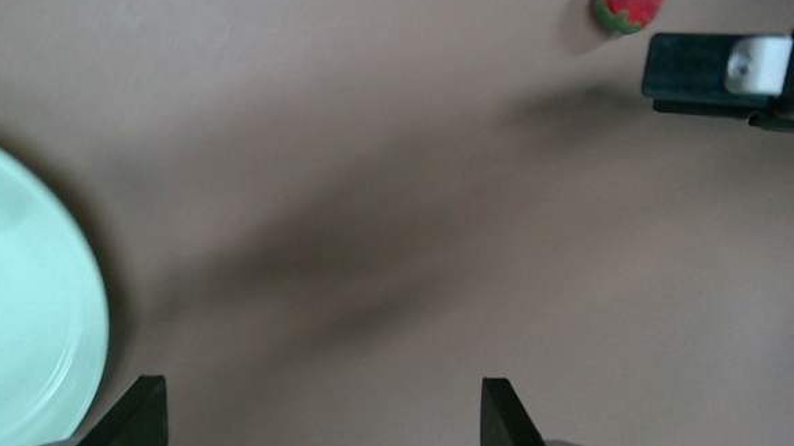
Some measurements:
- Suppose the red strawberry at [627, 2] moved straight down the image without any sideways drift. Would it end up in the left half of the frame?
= no
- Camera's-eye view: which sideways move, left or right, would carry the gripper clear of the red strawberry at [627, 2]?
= left
